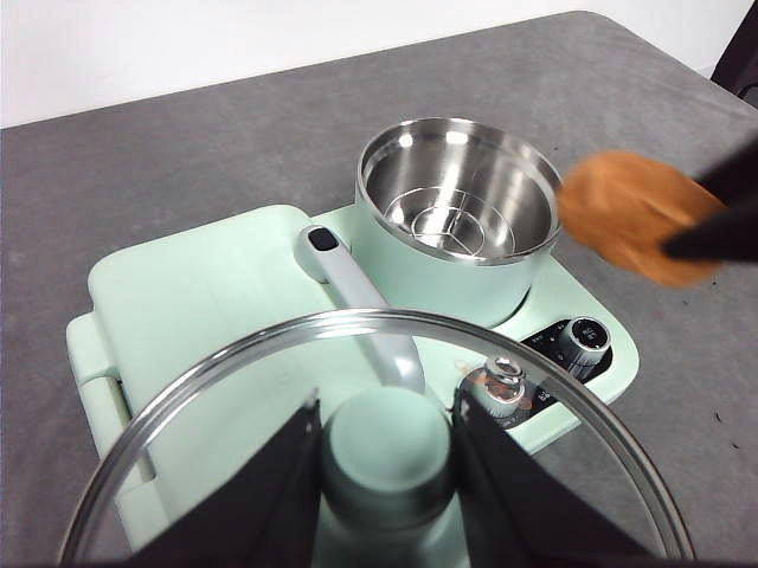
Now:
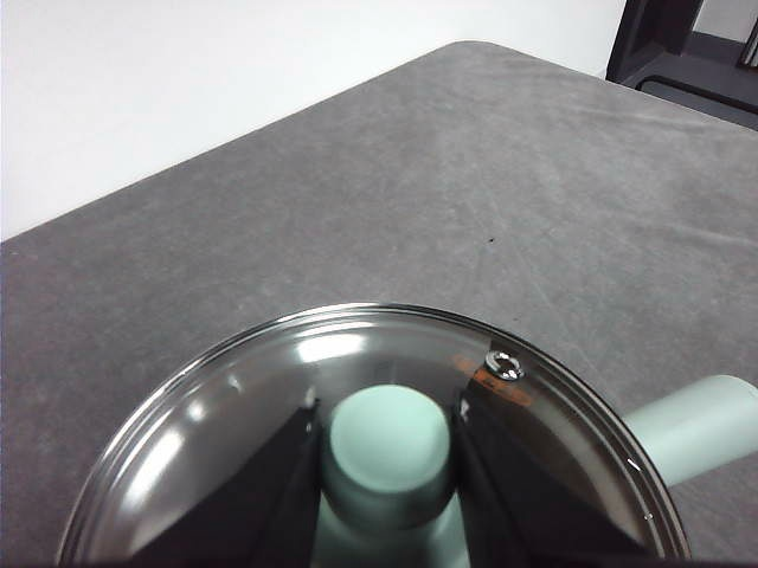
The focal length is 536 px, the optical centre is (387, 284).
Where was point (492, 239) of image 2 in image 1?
[556, 148]
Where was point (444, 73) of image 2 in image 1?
[561, 32]
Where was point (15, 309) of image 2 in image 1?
[262, 114]
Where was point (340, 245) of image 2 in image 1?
hidden
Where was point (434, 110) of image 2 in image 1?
[544, 57]
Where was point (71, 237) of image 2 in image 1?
[293, 83]
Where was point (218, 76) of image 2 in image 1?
out of view
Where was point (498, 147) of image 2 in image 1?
[582, 93]
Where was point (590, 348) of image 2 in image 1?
hidden
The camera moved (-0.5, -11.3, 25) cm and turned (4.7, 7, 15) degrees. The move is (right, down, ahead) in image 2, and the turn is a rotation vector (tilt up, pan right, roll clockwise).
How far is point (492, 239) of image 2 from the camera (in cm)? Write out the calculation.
Same point in image 1: (556, 148)
Lens distortion: small
Without the rotation = (556, 148) rotated by (-4.7, -7, -15) degrees = (451, 168)
Parallax in y = 168 - 239 = -71 px
Pixels from centre = 168 - 284 = -116 px
Depth = (focal length · move down - pixels from centre · move ahead) / parallax = (536 · (-11.3) - (-116) · 25) / (-71) = (-6056.8 - (-2900)) / (-71) = -3156.8 / (-71) = 44.5 cm
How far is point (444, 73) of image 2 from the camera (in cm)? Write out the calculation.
Same point in image 1: (561, 32)
Lens distortion: small
Without the rotation = (561, 32) rotated by (-4.7, -7, -15) degrees = (426, 63)
Parallax in x = 426 - 444 = -18 px
Pixels from centre = 426 - 387 = 39 px
Depth = (focal length · move right - pixels from centre · move ahead) / parallax = (536 · (-0.5) - 39 · 25) / (-18) = (-268 - 975) / (-18) = -1243 / (-18) = 69.1 cm
